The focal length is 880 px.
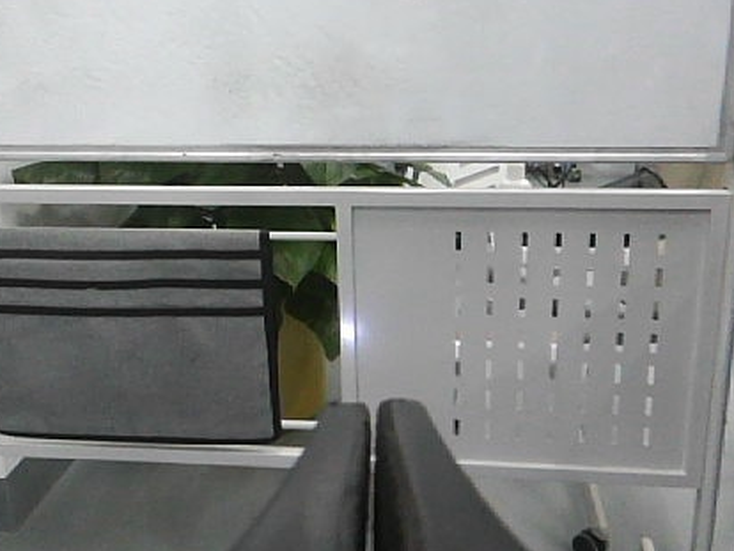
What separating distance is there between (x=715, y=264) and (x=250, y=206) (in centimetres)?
57.3

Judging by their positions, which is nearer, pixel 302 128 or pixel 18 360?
pixel 302 128

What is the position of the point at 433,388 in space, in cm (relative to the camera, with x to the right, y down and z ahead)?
(8.5, 14.6, 113.1)

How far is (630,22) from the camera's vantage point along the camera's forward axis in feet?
3.14

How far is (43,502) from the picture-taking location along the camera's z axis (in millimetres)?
1810

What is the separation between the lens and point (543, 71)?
38.61 inches

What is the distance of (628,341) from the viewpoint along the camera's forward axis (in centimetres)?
107.3

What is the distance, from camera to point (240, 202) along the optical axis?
105.2 centimetres

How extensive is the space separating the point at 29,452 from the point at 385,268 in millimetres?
560

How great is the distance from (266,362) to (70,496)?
92.6 centimetres

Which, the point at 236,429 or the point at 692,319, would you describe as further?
the point at 236,429

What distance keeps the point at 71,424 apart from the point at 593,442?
2.255 feet

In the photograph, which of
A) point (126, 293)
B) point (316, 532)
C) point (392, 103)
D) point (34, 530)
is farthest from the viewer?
point (34, 530)

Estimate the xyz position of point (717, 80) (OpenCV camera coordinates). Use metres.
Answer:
(0.385, -0.215, 0.966)

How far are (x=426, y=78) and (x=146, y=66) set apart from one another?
0.33m

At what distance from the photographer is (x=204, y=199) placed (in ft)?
3.47

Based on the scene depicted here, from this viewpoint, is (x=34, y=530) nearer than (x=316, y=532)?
No

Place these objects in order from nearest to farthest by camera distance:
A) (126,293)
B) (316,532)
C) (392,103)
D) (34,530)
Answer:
(316,532) → (392,103) → (126,293) → (34,530)

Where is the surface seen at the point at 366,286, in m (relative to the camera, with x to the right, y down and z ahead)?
(-0.002, 0.014, 1.087)

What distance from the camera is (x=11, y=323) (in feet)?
3.75

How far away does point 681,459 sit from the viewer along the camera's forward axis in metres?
1.12

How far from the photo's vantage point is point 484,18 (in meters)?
0.97

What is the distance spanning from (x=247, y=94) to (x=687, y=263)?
1.804 feet
